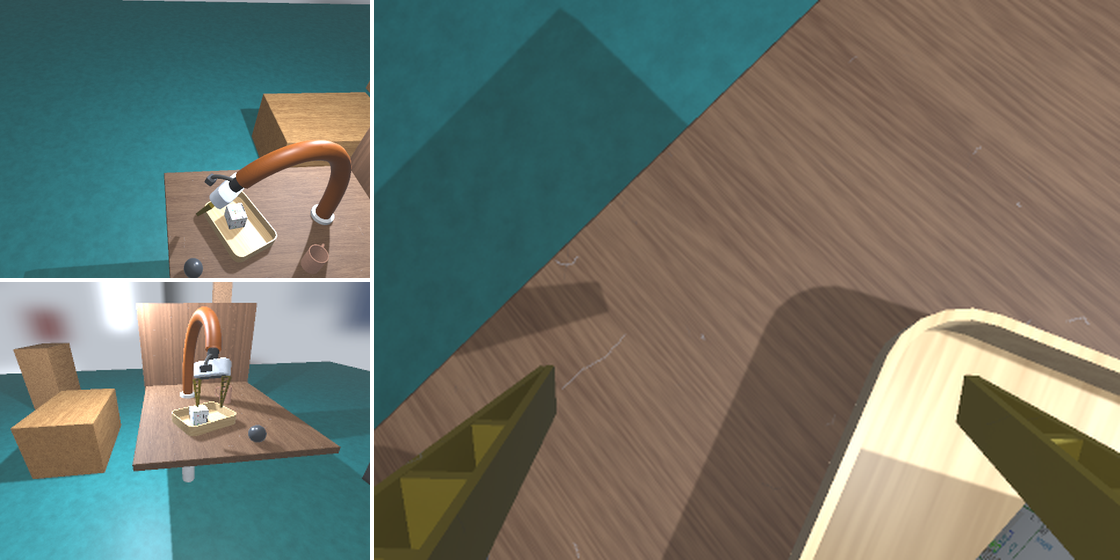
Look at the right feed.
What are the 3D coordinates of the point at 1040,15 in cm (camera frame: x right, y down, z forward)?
(13.9, -12.7, 27.4)

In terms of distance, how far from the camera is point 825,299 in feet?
0.853

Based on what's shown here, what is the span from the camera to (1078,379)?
0.783 feet

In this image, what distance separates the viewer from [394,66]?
1.138m

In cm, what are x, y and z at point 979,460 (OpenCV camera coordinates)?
(9.8, 7.7, 23.7)

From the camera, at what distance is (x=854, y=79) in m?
0.279

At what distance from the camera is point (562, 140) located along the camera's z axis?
1.046 metres

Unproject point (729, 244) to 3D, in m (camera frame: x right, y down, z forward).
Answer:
(-0.010, -0.018, 0.271)

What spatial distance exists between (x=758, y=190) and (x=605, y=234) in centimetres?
8.6

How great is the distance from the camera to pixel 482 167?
105.9 cm

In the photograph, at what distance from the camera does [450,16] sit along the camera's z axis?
1142 millimetres

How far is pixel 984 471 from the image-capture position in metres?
0.236

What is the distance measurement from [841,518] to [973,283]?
0.399 ft

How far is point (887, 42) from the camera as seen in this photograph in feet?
0.921
